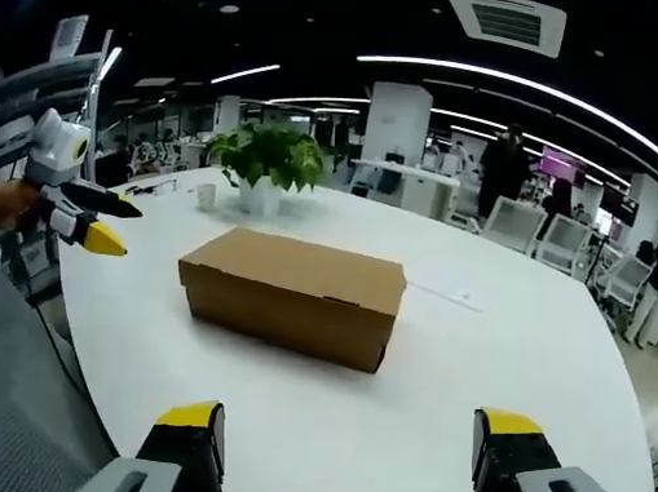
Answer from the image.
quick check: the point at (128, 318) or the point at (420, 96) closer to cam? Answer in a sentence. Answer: The point at (128, 318) is nearer the lens.
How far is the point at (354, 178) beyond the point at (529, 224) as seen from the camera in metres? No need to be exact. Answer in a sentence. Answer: It's 3.2 m deeper.
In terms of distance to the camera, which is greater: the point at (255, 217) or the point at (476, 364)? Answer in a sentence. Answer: I think the point at (255, 217).
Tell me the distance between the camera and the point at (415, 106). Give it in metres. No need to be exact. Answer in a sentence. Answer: The camera is 5.0 m from the point at (415, 106).
